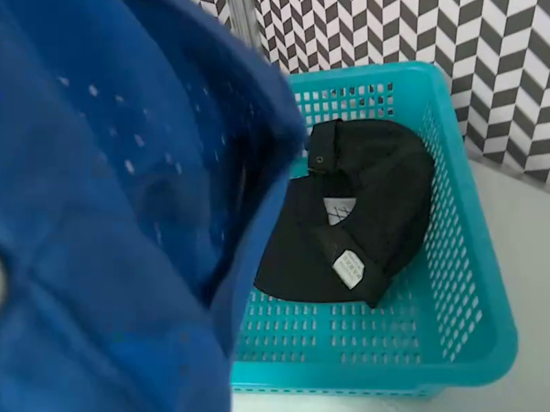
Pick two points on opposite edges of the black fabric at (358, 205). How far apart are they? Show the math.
Physical span ≈ 19.1 cm
Edges: (324, 302), (388, 121)
Apparent span = √((388 - 324)² + (302 - 121)²) = 192 px
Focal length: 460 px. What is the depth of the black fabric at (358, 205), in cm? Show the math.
Distance from the camera = focal length × physical span / apparent span = 460 × 19.1 / 192 = 45.8 cm
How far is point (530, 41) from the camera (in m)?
0.426
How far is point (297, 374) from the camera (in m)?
0.338
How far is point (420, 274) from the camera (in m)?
0.452
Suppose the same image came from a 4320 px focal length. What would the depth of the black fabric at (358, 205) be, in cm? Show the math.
Distance from the camera = focal length × physical span / apparent span = 4320 × 19.1 / 192 = 429.8 cm
